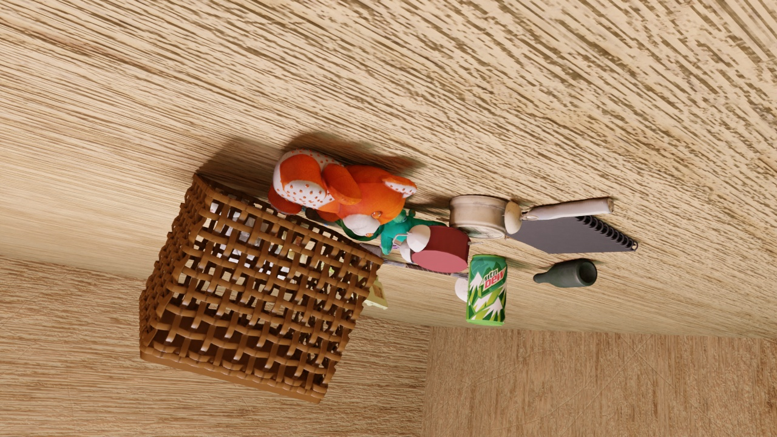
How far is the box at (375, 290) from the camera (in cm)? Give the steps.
Edge pixels: (329, 268), (387, 308)
Real span across the line of sight ≈ 15.9 cm
Apparent span = √((387 − 329)² + (308 − 268)²) = 70 px
Focal length ≈ 560 px
Distance from the camera = focal length × real span ÷ apparent span = 560 × 15.9 ÷ 70 = 127.2 cm
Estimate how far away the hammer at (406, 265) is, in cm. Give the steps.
Edge pixels: (359, 245), (467, 278)
Real span across the line of sight ≈ 26.7 cm
Apparent span = √((467 − 359)² + (278 − 245)²) = 113 px
Distance from the camera = focal length × real span ÷ apparent span = 560 × 26.7 ÷ 113 = 132.3 cm
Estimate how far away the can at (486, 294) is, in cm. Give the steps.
Edge pixels: (488, 254), (484, 325)
Real span across the line of sight ≈ 15.3 cm
Apparent span = √((488 − 484)² + (325 − 254)²) = 71 px
Distance from the camera = focal length × real span ÷ apparent span = 560 × 15.3 ÷ 71 = 120.7 cm
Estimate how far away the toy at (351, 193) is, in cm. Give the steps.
Edge pixels: (273, 170), (401, 210)
Real span across the line of sight ≈ 17.0 cm
Apparent span = √((401 − 273)² + (210 − 170)²) = 134 px
Distance from the camera = focal length × real span ÷ apparent span = 560 × 17.0 ÷ 134 = 71.0 cm
